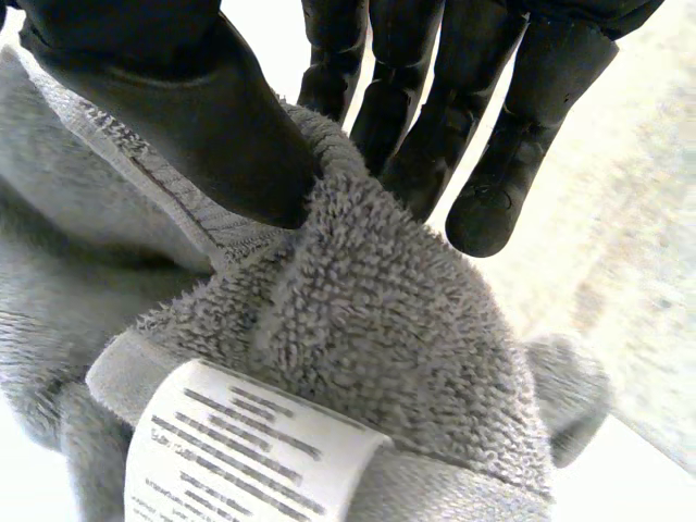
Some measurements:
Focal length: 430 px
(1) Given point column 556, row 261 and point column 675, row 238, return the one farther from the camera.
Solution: Point column 556, row 261.
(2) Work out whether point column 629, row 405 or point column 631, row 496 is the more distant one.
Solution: Point column 629, row 405.
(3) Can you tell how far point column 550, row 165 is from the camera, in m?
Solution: 0.609 m.
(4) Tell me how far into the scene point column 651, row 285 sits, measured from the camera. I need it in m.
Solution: 0.526 m.
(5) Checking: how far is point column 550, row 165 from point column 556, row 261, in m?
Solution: 0.137 m.
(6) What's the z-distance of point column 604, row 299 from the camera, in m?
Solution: 0.558 m.
